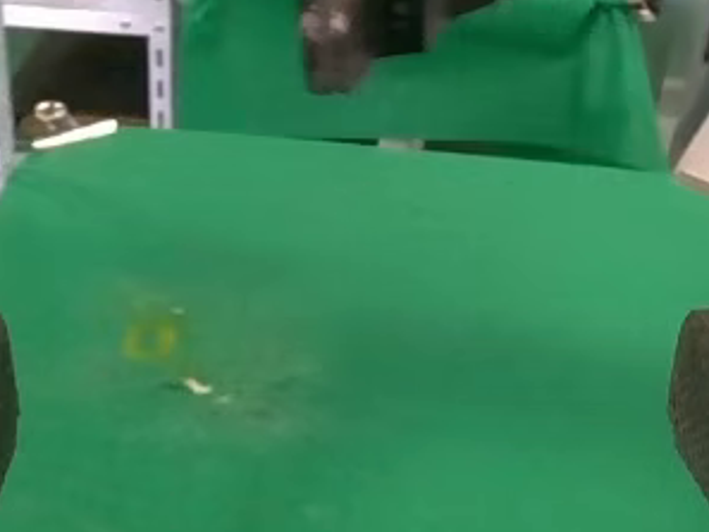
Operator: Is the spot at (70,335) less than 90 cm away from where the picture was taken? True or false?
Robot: true
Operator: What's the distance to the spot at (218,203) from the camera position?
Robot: 82.4 cm
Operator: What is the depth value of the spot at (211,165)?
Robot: 87.2 cm
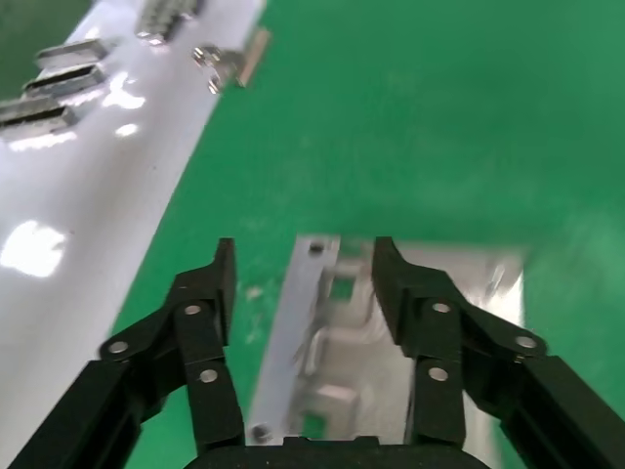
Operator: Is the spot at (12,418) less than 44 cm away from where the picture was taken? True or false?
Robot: true
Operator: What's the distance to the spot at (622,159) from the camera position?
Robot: 25.5 cm
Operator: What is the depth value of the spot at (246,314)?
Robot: 25.0 cm
